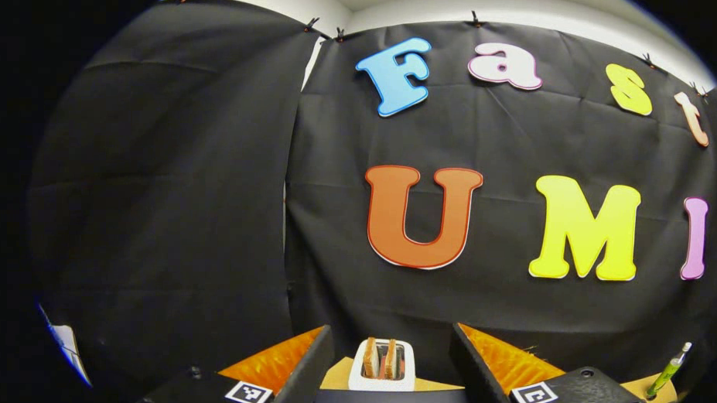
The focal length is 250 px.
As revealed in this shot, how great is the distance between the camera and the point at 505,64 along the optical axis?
54.1cm

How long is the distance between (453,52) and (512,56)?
0.19 m

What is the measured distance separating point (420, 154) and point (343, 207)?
27.2cm

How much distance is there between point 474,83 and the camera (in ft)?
1.93

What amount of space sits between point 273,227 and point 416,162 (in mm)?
476

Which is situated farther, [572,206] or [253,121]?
[253,121]

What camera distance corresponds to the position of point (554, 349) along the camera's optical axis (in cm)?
37.1

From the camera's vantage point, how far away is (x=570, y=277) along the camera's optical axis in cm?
40.2

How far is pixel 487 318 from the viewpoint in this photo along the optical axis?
1.602 feet

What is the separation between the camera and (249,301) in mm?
665

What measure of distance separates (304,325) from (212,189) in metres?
0.59

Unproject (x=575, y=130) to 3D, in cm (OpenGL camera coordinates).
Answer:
(54.4, 24.3, -43.6)

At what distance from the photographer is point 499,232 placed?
1.681ft

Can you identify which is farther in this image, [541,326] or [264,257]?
[264,257]

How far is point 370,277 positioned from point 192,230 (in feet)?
1.76

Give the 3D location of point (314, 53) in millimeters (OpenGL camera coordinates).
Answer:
(-212, 693, -838)

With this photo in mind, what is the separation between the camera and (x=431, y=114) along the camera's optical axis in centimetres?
63.8

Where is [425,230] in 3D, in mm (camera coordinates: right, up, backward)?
(167, -81, -601)

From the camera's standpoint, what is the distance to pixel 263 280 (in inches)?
27.63

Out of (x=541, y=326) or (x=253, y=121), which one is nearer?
(x=541, y=326)

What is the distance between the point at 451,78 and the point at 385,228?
544mm
